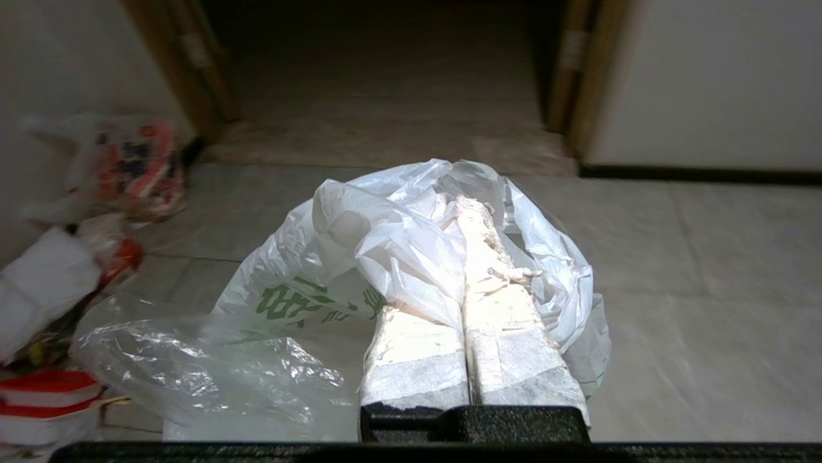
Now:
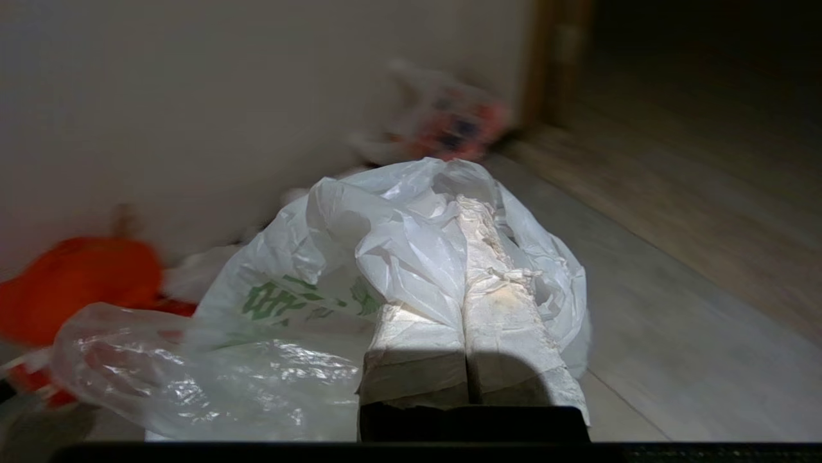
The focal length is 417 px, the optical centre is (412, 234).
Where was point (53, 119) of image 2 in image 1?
out of view
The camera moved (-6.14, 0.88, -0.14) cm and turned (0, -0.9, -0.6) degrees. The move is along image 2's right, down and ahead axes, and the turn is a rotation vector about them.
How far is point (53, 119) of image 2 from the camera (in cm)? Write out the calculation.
In image 1: out of view, so can't triangulate
Estimated depth ≈ 61.1 cm
